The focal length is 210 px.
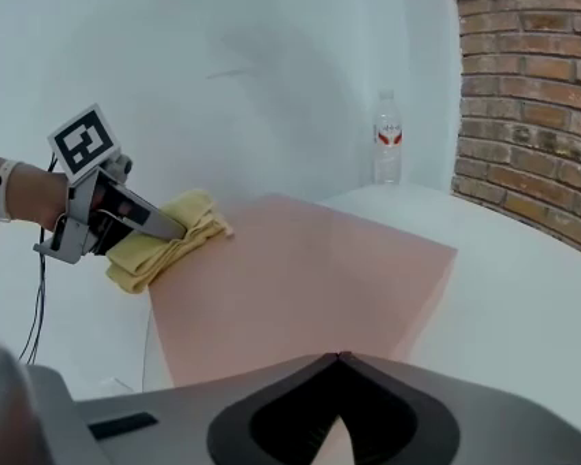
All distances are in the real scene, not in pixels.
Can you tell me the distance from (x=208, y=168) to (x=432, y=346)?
1.661 ft

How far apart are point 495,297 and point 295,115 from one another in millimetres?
528

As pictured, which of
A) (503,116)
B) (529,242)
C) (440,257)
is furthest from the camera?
(503,116)

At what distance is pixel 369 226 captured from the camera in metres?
0.219

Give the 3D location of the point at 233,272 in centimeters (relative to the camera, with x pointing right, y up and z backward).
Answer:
(-5.9, -4.0, -20.9)

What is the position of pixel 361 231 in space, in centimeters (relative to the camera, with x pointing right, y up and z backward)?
(7.6, 0.2, -21.5)

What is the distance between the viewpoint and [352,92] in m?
0.495

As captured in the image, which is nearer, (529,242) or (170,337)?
(170,337)

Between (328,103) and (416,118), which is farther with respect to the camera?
(328,103)

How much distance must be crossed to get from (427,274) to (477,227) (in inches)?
9.29

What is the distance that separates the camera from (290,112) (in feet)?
1.550

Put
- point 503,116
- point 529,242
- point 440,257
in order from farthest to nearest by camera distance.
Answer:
point 503,116 > point 529,242 > point 440,257

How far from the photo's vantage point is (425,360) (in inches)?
5.11

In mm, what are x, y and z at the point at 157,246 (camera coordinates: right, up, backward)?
(-168, -15, -250)

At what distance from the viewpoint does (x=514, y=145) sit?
31.0cm

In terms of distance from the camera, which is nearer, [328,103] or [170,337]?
[170,337]

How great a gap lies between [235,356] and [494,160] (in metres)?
0.686

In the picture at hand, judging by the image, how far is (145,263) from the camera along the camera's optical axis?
23.9 cm

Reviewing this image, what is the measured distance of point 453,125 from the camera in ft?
1.477

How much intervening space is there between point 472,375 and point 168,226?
1.149 ft

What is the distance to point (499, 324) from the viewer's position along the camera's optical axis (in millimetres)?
124

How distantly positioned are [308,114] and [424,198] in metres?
0.344

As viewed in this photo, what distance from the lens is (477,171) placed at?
432 mm
